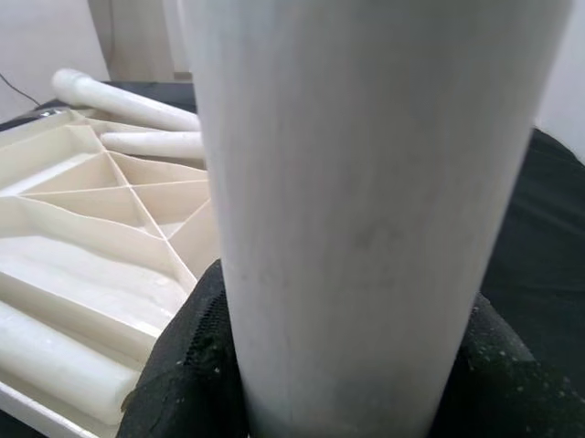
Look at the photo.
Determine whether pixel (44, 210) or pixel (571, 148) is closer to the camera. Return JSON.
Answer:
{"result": "pixel (44, 210)"}
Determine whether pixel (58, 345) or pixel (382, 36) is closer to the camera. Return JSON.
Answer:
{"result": "pixel (382, 36)"}
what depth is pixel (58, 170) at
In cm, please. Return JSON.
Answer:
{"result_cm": 38.4}
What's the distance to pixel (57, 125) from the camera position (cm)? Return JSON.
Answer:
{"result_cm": 43.1}
